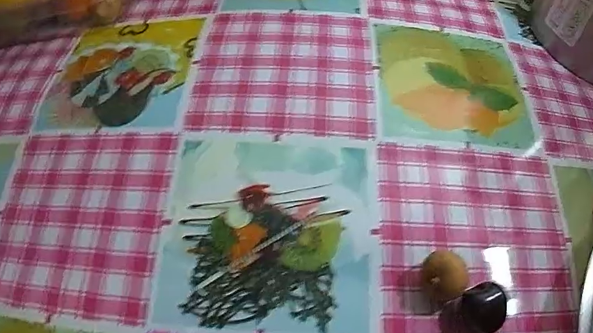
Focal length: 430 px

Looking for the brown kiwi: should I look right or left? Right.
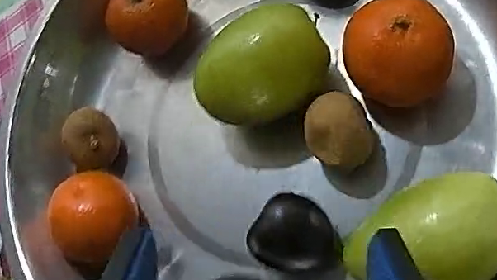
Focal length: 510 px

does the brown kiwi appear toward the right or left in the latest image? Left.
